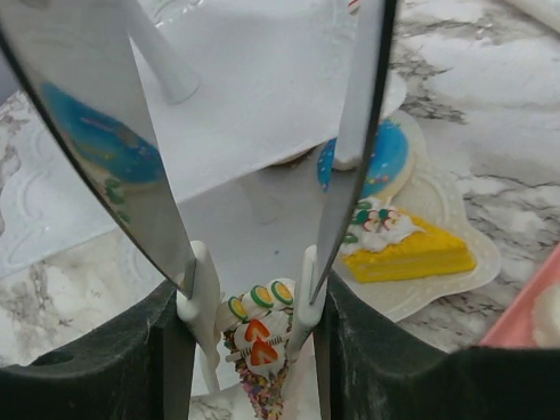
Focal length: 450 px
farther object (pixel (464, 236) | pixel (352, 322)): pixel (464, 236)
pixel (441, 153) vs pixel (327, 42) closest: pixel (327, 42)
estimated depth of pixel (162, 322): 9.4 centimetres
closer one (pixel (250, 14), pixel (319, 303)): pixel (319, 303)
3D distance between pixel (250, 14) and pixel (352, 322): 20.5 centimetres
